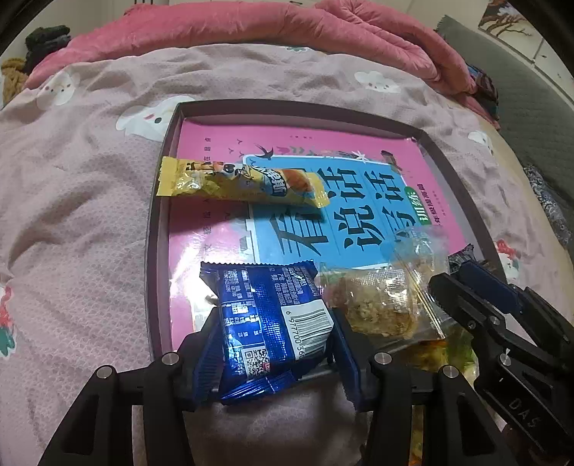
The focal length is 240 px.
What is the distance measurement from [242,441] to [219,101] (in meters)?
0.264

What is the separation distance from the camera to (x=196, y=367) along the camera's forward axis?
6.8cm

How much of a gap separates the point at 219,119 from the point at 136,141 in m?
0.084

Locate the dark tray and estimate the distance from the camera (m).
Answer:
(156, 258), 0.117 m

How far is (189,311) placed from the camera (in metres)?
0.123

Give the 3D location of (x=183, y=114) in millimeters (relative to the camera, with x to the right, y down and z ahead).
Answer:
(-96, -114, 189)

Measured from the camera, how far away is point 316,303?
10.6 cm

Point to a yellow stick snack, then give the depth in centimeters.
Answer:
(242, 183), 14.6 centimeters

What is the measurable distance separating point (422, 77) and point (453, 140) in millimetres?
536

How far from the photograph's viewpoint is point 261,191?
0.504ft

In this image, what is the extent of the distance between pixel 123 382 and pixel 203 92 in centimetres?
28.0

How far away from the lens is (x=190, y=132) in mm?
192

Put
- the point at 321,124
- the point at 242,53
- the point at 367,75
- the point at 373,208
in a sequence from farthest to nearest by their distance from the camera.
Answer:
the point at 367,75 → the point at 242,53 → the point at 321,124 → the point at 373,208

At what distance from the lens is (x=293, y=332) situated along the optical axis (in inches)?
3.68

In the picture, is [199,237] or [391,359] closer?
[391,359]

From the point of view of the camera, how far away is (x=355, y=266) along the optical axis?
0.162 metres

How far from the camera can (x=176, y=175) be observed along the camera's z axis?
13.5 centimetres

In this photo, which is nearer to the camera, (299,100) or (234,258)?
(234,258)

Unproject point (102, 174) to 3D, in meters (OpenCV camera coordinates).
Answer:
(-0.148, -0.051, 0.144)

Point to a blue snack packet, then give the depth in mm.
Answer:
[269,296], 104 mm
